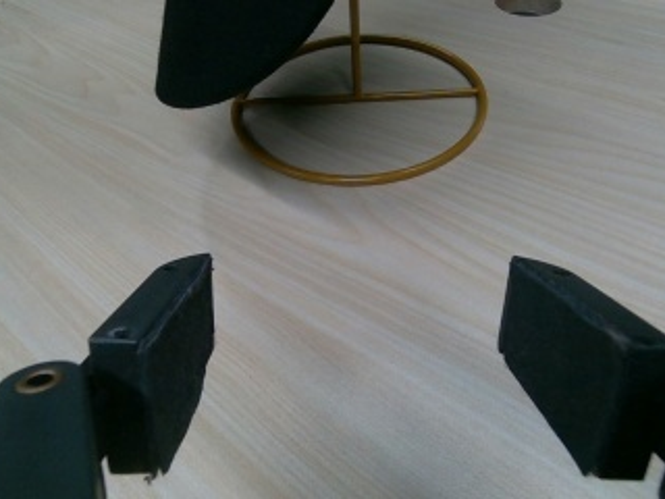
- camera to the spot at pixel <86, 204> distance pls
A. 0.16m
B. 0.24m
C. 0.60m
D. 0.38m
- B
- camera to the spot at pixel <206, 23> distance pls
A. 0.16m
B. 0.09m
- A
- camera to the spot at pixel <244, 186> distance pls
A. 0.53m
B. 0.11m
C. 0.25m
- C
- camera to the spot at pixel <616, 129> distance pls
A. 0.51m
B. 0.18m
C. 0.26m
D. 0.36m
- C
